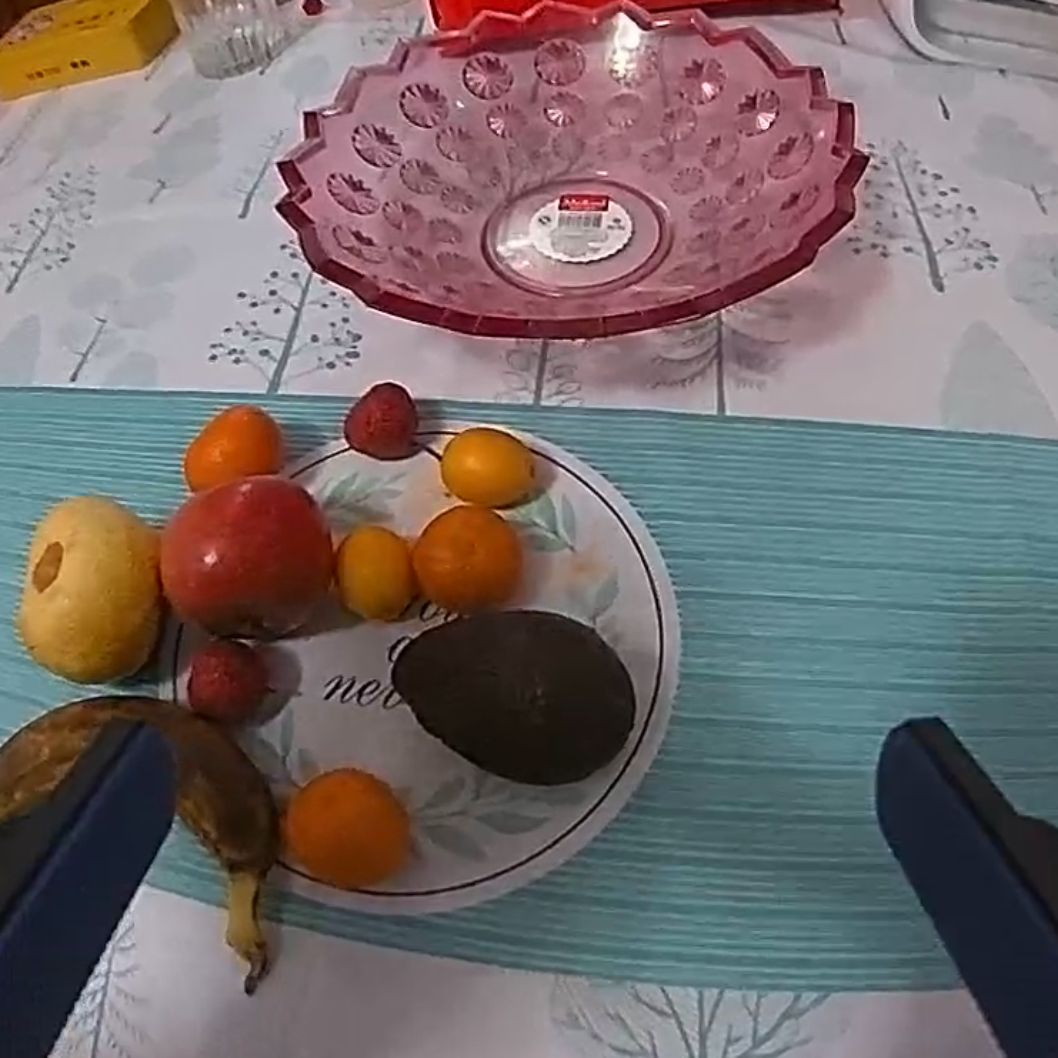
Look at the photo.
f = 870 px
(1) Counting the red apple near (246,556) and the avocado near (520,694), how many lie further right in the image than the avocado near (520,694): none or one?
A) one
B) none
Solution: B
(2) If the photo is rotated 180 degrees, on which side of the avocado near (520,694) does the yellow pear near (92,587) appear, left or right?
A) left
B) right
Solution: B
